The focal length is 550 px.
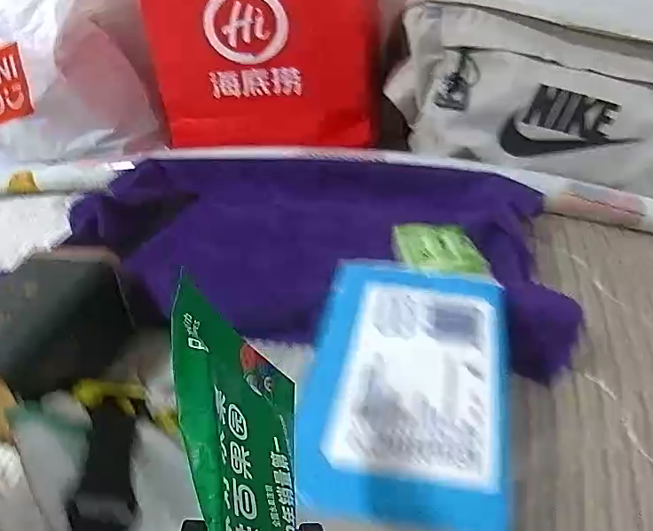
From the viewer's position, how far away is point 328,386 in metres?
0.22

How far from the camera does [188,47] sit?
53.7 cm

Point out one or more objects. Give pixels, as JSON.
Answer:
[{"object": "green packet", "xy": [235, 442]}]

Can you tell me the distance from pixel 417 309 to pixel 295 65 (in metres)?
0.35

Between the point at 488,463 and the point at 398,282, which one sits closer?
the point at 488,463

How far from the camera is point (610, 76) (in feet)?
1.48

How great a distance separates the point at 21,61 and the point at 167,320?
0.38 metres

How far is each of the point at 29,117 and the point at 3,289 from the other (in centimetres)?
32.1

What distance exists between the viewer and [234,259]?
0.41 metres

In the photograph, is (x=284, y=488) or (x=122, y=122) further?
(x=122, y=122)

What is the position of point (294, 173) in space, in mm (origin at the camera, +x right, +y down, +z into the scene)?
(-28, -85, 498)

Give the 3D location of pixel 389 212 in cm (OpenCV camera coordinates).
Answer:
(5.4, -4.6, 46.4)

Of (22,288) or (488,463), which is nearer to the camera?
(488,463)

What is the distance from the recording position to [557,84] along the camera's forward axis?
18.07 inches

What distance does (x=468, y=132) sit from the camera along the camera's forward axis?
49.9cm

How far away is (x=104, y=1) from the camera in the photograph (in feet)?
1.72

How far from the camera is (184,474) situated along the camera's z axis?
197 mm

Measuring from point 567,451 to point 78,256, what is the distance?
0.31m
